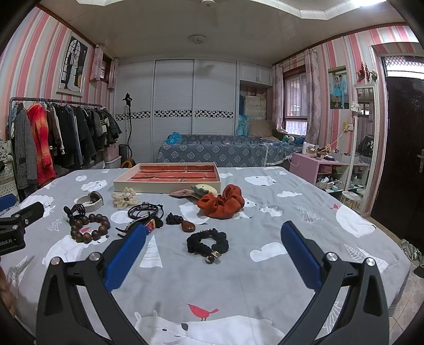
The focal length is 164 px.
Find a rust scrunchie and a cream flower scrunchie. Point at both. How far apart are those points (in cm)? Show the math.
Rust scrunchie: pixel (221, 203), depth ~ 36.1 cm
Cream flower scrunchie: pixel (123, 199), depth ~ 36.7 cm
Gap in the image plane ~ 24.6 cm
Depth gap = 36.7 - 36.1 = 0.6 cm
Distance = sqrt(gap in the image plane**2 + depth gap**2) = sqrt(24.6**2 + 0.6**2) = 24.6 cm
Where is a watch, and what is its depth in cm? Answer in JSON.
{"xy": [90, 200], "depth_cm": 35.7}
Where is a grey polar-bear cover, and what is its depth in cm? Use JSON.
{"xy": [260, 283], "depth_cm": 17.2}
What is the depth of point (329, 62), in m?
1.70
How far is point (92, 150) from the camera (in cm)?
165.3
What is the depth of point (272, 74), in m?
3.38
